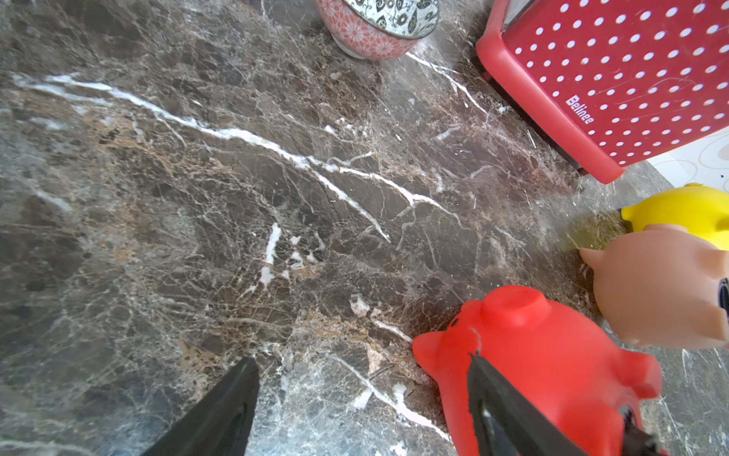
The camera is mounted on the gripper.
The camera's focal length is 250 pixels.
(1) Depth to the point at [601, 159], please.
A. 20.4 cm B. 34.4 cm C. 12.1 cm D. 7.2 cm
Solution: B. 34.4 cm
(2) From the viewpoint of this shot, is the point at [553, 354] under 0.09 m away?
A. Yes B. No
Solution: B. No
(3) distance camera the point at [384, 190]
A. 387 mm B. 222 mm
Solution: B. 222 mm
